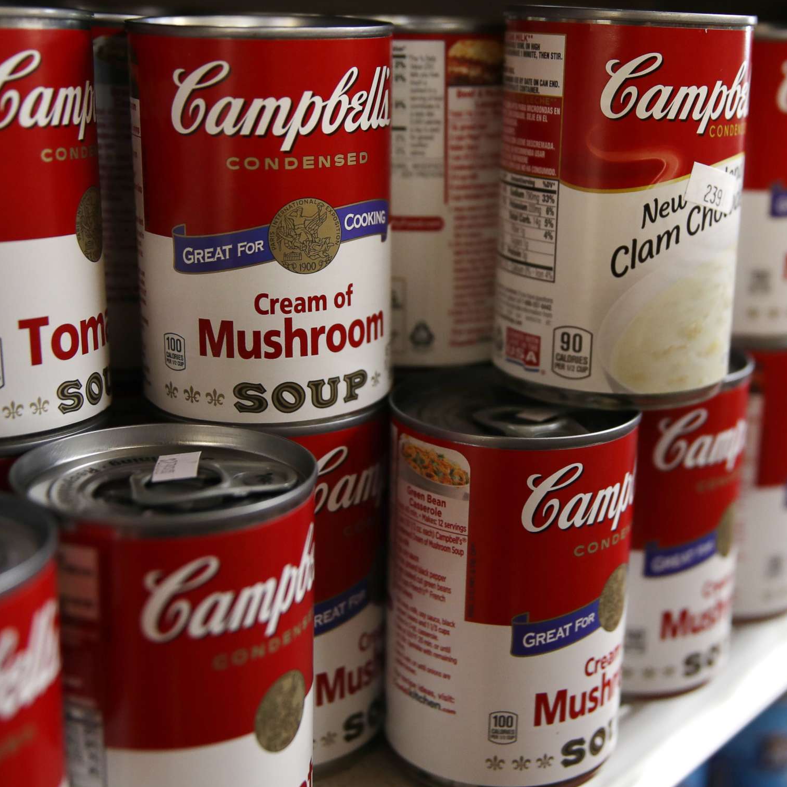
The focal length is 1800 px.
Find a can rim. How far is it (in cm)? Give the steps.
Position in the image: (155, 441)
Edge pixels: (8, 471), (317, 476)
Span in pixels = √((317 - 8)² + (476 - 471)²) = 309 px
Real span ≈ 7.1 cm
Depth = focal length · real span / span in pixels = 1800 · 7.1 / 309 = 41.4 cm
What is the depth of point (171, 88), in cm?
41.7
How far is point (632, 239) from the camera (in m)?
0.449
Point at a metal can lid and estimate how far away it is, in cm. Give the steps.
Position in the image: (176, 502)
Edge pixels: (8, 478), (315, 478)
Span in pixels = 315 - 8 = 307 px
Real span ≈ 6.9 cm
Depth = focal length · real span / span in pixels = 1800 · 6.9 / 307 = 40.5 cm
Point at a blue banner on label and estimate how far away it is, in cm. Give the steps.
Position in the image: (259, 240)
Edge pixels: (172, 260), (386, 216)
Span in pixels = √((386 - 172)² + (260 - 216)²) = 218 px
Real span ≈ 5.2 cm
Depth = focal length · real span / span in pixels = 1800 · 5.2 / 218 = 42.9 cm
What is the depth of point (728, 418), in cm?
49.8
